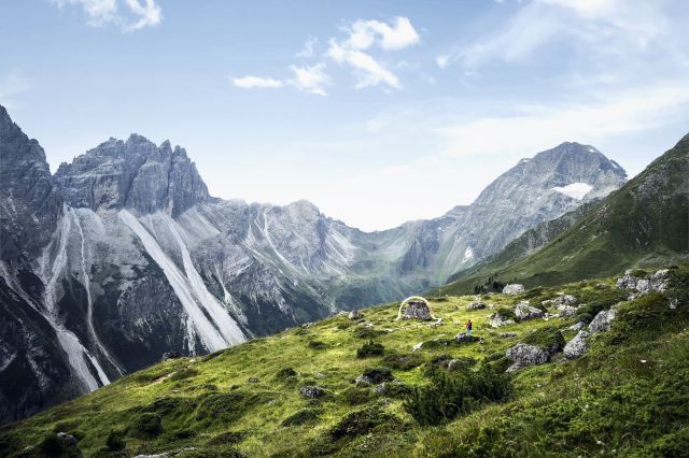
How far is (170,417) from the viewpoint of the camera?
43.5m

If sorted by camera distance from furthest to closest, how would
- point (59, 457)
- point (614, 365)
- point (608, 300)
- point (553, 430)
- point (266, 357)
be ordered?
point (266, 357) → point (608, 300) → point (59, 457) → point (614, 365) → point (553, 430)

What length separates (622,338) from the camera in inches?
912

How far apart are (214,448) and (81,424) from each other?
106 ft

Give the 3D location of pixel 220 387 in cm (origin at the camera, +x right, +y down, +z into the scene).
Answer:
(-1550, 1979, 5378)

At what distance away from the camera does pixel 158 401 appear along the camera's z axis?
46.9 m

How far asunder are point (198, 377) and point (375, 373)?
33761 mm

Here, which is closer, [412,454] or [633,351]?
[412,454]

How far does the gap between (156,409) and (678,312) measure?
46.2 meters

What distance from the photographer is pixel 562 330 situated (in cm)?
3847

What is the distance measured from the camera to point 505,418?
15609 mm

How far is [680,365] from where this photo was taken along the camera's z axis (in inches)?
598

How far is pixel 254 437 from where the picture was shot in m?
31.3

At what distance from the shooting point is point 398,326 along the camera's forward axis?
7425cm

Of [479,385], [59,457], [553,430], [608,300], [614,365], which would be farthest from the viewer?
[608,300]

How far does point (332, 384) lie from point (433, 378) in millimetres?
21579

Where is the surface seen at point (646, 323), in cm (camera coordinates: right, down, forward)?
(1641, 512, 2345)

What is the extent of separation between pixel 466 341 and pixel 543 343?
19.6m

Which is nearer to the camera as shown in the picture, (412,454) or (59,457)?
(412,454)

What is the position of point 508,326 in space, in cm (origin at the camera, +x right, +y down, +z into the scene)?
(2228, 1322, 5856)

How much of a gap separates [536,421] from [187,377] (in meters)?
61.6

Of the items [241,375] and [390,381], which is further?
[241,375]

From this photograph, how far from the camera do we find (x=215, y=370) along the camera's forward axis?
219 feet
